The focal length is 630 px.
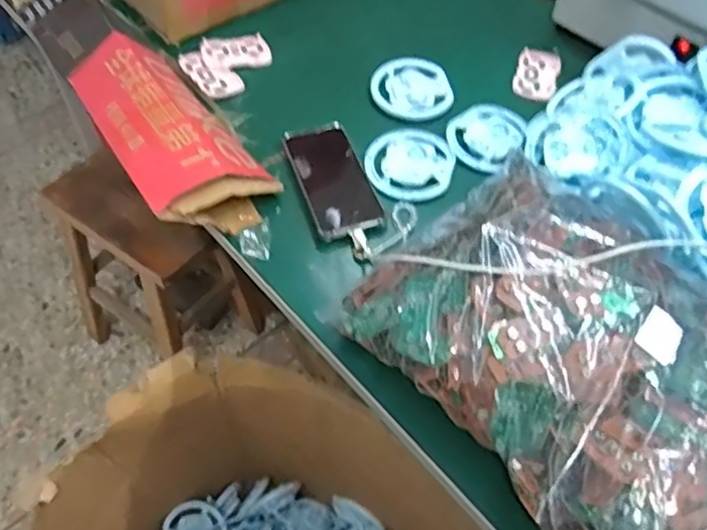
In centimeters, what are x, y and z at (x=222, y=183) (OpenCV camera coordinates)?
(-13.4, -8.3, 64.6)

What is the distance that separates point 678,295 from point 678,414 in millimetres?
108

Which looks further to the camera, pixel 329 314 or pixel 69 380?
pixel 69 380

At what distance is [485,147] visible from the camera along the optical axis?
2.503 ft

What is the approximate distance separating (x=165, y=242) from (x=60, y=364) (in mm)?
525

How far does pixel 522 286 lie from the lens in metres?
0.523

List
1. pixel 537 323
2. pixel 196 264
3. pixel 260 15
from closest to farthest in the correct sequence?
pixel 537 323
pixel 260 15
pixel 196 264

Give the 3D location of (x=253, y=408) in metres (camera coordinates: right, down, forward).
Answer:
(-0.141, 0.203, 0.897)

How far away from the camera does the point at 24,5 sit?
0.824m

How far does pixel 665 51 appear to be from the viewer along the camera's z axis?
29.22 inches

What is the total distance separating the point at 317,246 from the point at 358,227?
5.0 cm

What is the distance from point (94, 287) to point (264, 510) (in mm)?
567

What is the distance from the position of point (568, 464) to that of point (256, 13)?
726 millimetres

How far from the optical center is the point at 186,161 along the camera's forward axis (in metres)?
0.654

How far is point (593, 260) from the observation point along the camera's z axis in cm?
52.8

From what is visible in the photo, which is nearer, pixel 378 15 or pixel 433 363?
pixel 433 363

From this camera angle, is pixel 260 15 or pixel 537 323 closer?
pixel 537 323

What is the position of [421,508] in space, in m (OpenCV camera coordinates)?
(0.111, 0.399, 1.038)

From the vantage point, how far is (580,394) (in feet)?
1.610

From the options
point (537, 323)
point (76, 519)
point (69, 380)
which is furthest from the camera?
point (69, 380)

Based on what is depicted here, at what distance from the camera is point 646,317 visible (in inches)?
19.97

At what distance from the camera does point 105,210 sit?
1.064 metres

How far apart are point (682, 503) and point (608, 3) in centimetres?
64.3
